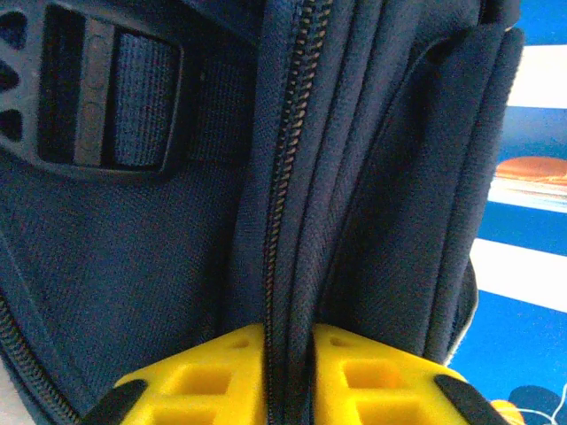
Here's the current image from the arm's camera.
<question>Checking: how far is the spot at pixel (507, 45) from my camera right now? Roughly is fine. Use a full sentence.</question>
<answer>Along the camera's viewing axis, the spot at pixel (507, 45) is 8 cm out.</answer>
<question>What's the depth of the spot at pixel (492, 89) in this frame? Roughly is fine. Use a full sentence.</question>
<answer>The spot at pixel (492, 89) lies at roughly 8 cm from the camera.</answer>
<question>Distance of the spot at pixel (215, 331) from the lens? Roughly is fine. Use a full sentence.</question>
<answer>The spot at pixel (215, 331) is at a depth of 10 cm.</answer>
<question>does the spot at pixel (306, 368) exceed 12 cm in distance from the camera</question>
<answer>No</answer>
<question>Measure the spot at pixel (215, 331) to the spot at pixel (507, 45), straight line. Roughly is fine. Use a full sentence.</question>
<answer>The distance separating the spot at pixel (215, 331) and the spot at pixel (507, 45) is roughly 11 cm.</answer>
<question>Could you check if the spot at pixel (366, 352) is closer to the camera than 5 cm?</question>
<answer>No</answer>
